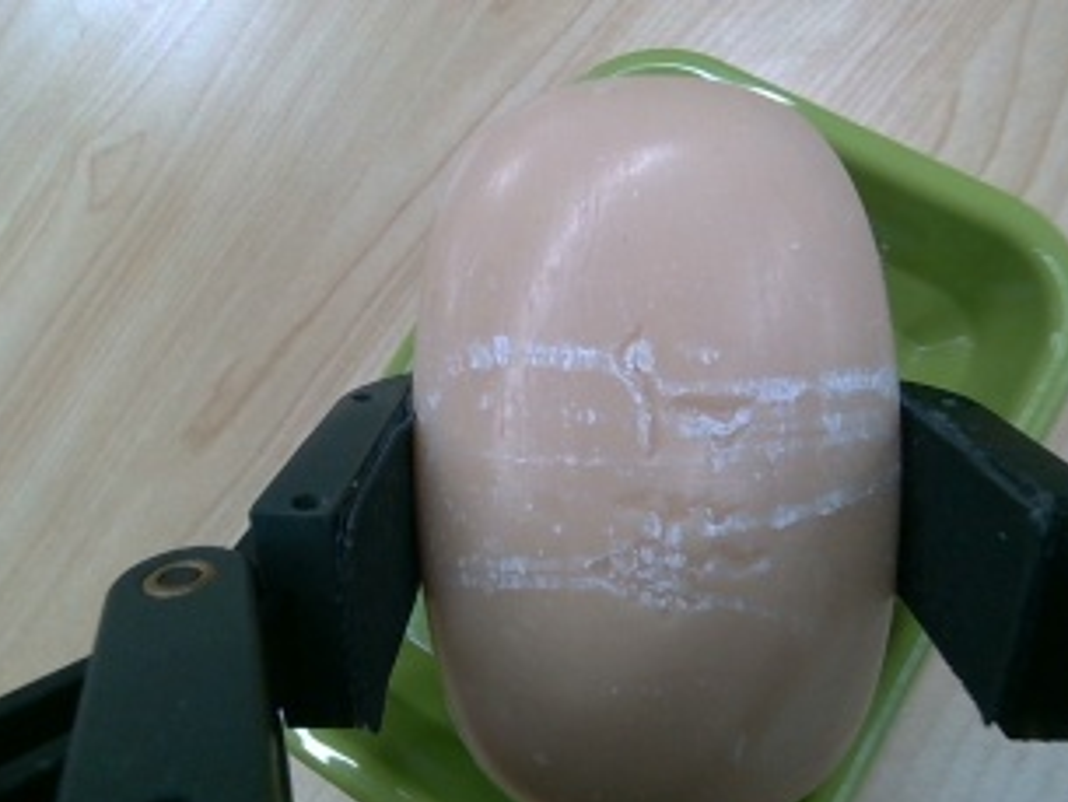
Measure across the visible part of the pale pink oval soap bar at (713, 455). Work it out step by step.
Real size ≈ 5.2 cm
Endpoints: (418, 455), (898, 455)
Apparent size = 898 - 418 = 480 px
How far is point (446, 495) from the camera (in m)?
0.080
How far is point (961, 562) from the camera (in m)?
0.077
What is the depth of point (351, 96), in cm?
17.3
